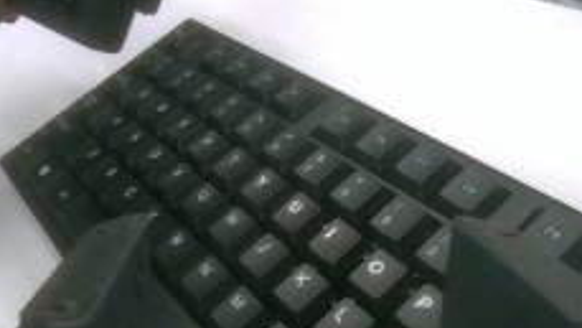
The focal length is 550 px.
- what is distance of pixel (372, 169) to the camera
In cm, please.
- It's roughly 19.9 cm from the lens.
- Check whether the distance from the camera to pixel (527, 19) is below 40 cm.
- Yes
- Of pixel (77, 298) and pixel (346, 26), which has the smaller depth?
- Pixel (77, 298).
- Could you tell me how far apart pixel (77, 298) and pixel (85, 283) really are in cm?
- About 0.5 cm, straight-line.
- Distance from camera: which is greater, pixel (423, 143) or pixel (85, 283)?
- Looks like pixel (423, 143).
